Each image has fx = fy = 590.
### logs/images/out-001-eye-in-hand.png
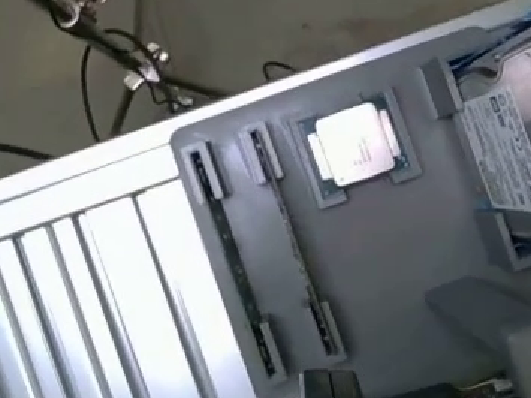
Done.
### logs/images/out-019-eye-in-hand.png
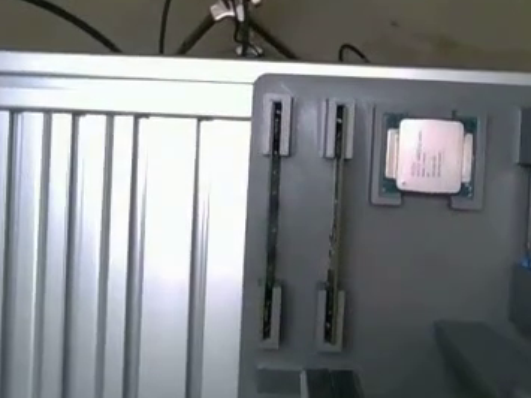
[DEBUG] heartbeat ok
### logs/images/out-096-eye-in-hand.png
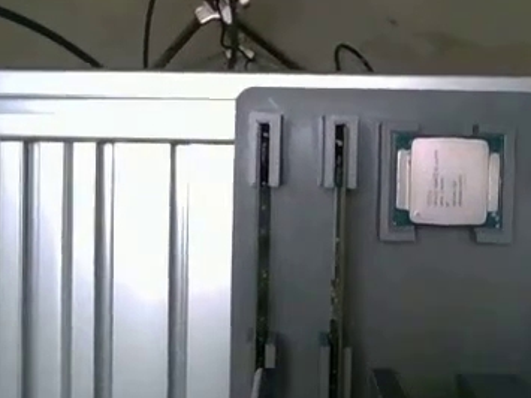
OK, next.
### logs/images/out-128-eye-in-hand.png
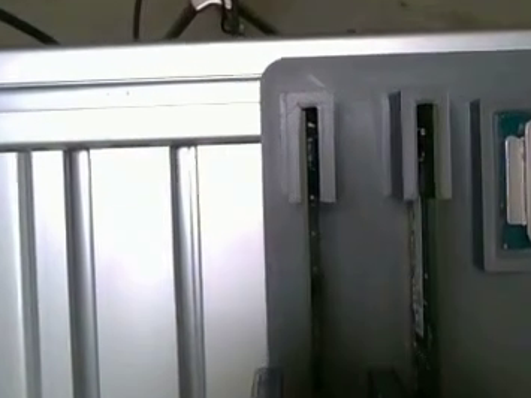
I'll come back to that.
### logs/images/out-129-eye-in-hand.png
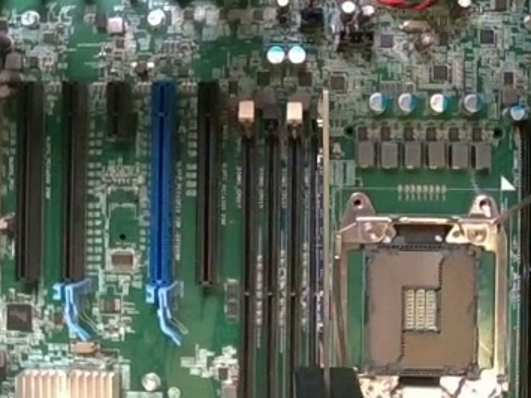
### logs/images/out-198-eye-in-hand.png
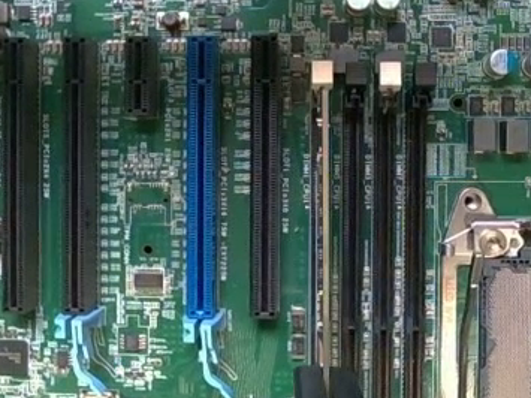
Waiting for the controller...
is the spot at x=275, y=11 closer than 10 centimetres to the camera no
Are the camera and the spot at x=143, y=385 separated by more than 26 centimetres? no
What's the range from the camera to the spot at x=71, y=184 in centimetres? 19.7 centimetres
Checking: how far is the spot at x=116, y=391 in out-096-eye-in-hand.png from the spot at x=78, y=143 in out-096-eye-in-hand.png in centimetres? 13.3 centimetres
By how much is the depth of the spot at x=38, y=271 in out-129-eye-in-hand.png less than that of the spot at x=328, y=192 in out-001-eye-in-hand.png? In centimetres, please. 7.8 centimetres
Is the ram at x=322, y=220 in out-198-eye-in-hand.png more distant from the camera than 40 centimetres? no
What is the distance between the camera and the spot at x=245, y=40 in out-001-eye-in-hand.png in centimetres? 121.8 centimetres
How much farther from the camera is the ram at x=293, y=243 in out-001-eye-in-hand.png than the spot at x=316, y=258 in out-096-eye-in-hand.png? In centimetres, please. 5.1 centimetres
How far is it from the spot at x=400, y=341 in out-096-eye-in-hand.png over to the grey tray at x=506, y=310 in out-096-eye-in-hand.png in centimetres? 5.6 centimetres
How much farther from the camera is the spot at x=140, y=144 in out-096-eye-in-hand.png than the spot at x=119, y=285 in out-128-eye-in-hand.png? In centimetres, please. 8.9 centimetres
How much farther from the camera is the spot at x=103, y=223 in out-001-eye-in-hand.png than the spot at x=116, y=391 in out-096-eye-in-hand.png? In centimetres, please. 5.2 centimetres
